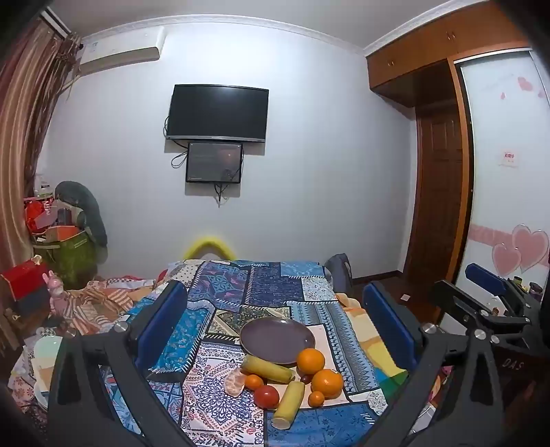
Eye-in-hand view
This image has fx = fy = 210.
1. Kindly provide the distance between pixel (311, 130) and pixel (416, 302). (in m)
1.896 m
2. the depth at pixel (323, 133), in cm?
165.7 cm
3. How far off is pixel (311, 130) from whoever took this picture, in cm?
162.7 cm
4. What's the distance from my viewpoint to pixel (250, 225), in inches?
64.3 in
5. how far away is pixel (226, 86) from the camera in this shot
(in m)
1.316 m
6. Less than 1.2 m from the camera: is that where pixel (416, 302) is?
no
